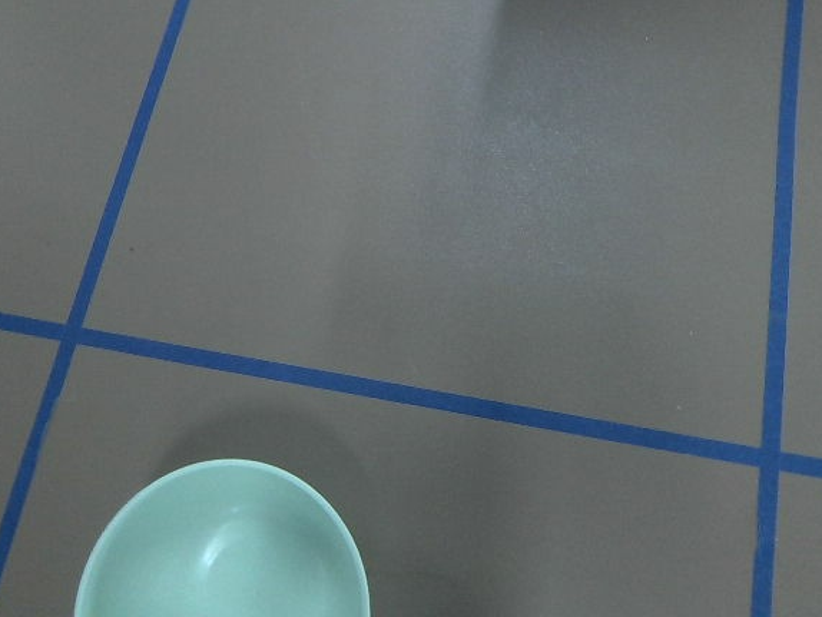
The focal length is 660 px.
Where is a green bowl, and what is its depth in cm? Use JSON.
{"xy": [229, 537], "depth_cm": 35.2}
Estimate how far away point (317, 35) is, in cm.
43.3
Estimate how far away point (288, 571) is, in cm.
34.7
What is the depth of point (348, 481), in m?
0.362
